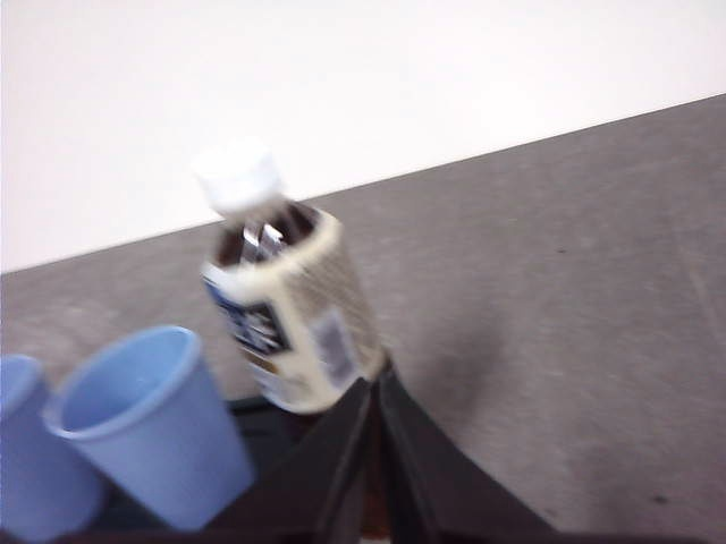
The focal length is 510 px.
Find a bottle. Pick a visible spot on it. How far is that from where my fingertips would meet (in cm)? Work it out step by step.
Where the fingertips would meet: at (376, 392), depth ~ 12.3 cm
Bottle: at (278, 274), depth ~ 20.4 cm
Ahead = object depth - fingertip depth = 20.4 - 12.3 = 8.1 cm
Right of the fingertips ~ -3.8 cm
Down from the fingertips ~ -2.8 cm
Straight-line distance = sqrt(ahead**2 + right**2 + down**2) = sqrt(8.1**2 + (-3.8)**2 + (-2.8)**2) = 9.4 cm
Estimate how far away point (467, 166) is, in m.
0.688
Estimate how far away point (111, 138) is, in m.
0.743
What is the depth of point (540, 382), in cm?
33.7
